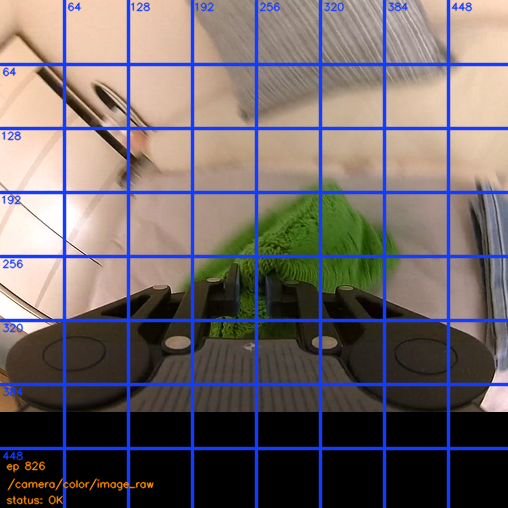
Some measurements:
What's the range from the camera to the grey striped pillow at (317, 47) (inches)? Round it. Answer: 11
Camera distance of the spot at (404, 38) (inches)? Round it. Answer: 8
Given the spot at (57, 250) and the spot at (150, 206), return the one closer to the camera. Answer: spot at (150, 206)
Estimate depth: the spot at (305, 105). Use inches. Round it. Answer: 15
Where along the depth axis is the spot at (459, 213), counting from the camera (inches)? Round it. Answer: 7
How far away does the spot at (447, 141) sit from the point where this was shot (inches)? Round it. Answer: 9
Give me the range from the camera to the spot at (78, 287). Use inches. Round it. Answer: 63
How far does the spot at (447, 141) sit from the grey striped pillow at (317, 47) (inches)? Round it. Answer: 9
